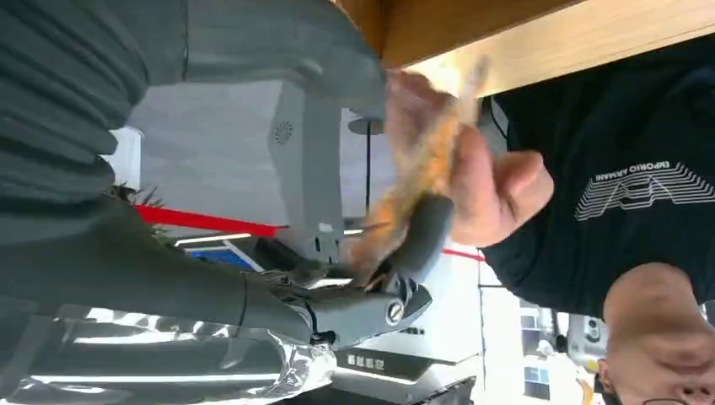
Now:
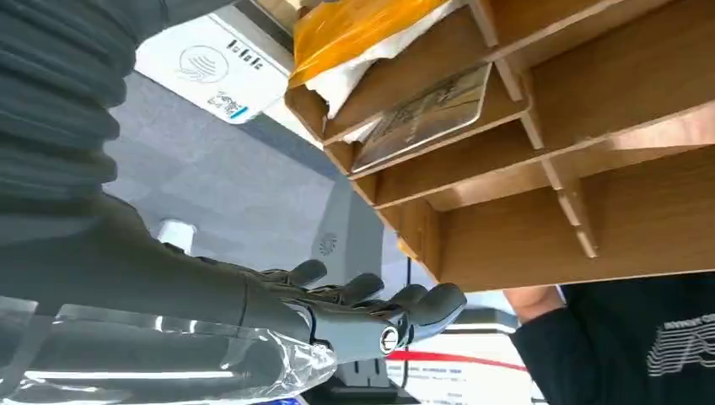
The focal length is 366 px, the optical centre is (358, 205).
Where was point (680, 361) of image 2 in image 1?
[603, 207]
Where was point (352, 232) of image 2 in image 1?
[308, 120]
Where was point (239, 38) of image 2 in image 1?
out of view
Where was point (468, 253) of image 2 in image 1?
[410, 29]
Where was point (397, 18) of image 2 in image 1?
out of view
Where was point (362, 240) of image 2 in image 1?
[319, 130]
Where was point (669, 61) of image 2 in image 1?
out of view
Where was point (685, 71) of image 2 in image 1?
out of view
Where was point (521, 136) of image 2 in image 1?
out of view
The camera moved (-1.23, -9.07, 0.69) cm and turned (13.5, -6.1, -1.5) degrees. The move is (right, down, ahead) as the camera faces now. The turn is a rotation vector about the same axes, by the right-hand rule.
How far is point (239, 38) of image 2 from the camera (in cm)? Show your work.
Match in image 1: out of view, so can't triangulate
Estimated depth ~ 20.6 cm
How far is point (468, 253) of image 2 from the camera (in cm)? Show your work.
Match in image 1: (410, 29)
Lens distortion: small
With the camera's turn undone = (410, 29) rotated by (-13.5, 6.1, 1.5) degrees = (448, 125)
Disparity in y = 125 - 253 = -128 px
Pixels from centre = 125 - 205 = -80 px
Depth = (focal length * move down - pixels from centre * move ahead) / disparity = (366 * (-9.07) - (-80) * 0.69) / (-128) = (-3319.62 - (-55.2)) / (-128) = -3264.42 / (-128) = 25.5 cm
